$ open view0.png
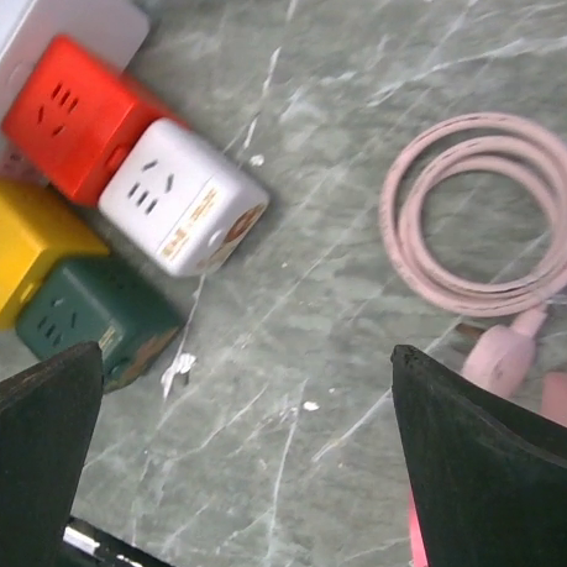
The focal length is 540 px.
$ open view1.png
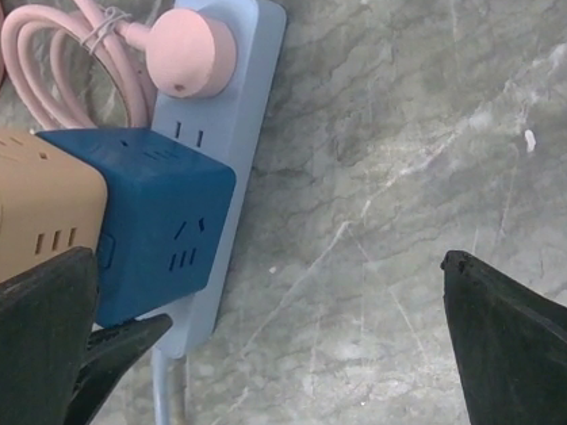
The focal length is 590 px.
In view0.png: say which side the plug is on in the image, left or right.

left

